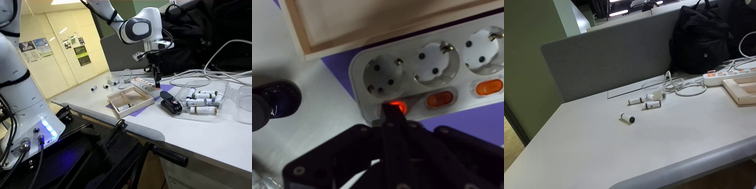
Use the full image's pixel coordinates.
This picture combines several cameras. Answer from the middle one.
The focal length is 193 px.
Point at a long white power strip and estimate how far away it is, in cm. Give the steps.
Position in the image: (463, 79)
Edges: (433, 31), (452, 112)
Apparent span = √((452 - 433)² + (112 - 31)²) = 83 px
Physical span ≈ 7.3 cm
Distance from the camera = focal length · physical span / apparent span = 193 · 7.3 / 83 = 17.0 cm
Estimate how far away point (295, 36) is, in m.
0.171
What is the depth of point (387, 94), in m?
0.179
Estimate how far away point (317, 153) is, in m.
0.097
